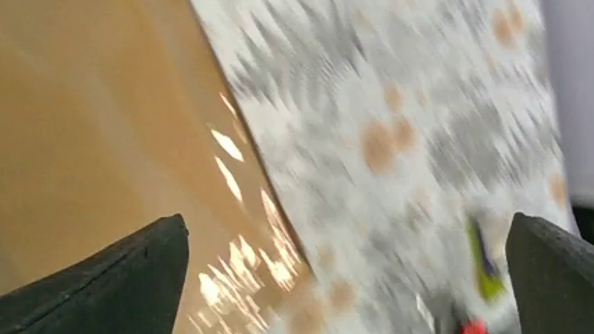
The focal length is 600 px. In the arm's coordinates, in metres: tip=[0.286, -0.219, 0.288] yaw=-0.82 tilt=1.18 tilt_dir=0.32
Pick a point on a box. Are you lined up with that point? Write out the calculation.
Box: at (18, 67)
Where the gripper would land if lowered vertically: (6, 228)
Offset right in the image ≈ -0.044 m
Offset up in the image ≈ 0.056 m
Image right, in the arm's axes = (cos(yaw), sin(yaw)) = (cos(-0.82), sin(-0.82)) = (0.682, -0.731)
Image up, in the arm's axes = (-sin(yaw), cos(yaw)) = (0.731, 0.682)
Move = offset right · image right + offset up · image up = -0.044 · (0.682, -0.731) + 0.056 · (0.731, 0.682) = (0.011, 0.070) m
New position = tip + move = (0.286, -0.219) + (0.011, 0.070) = (0.297, -0.149) m
Distance to move = √(0.011² + 0.070²) = 0.071 m
Lined up (within 0.02 m)? 0.071 ≥ 0.02, so no
